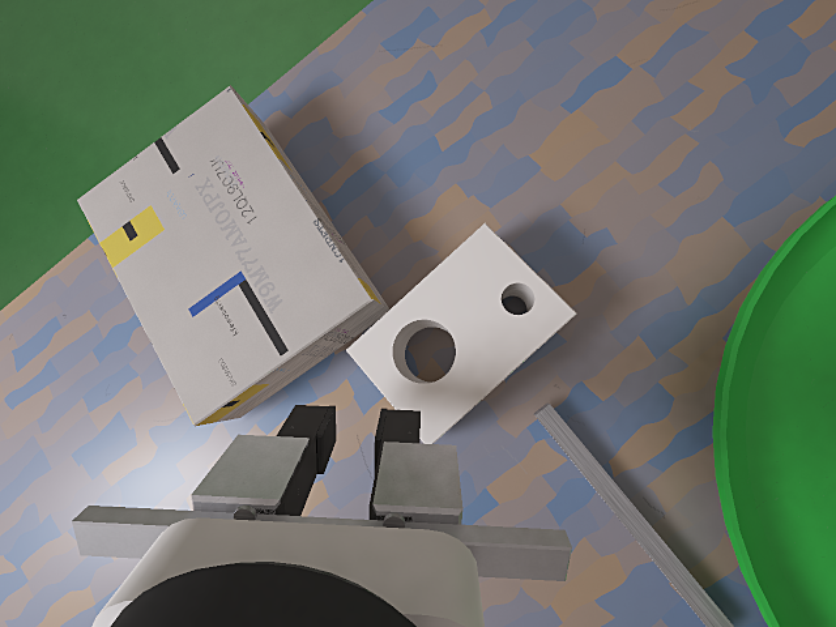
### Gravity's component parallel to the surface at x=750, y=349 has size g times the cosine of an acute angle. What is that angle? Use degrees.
65

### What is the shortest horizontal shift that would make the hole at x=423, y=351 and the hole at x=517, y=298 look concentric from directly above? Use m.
0.05

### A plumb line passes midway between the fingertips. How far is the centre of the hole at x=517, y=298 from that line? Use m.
0.08

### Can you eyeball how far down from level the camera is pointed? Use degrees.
78

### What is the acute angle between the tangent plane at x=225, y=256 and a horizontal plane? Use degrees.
0

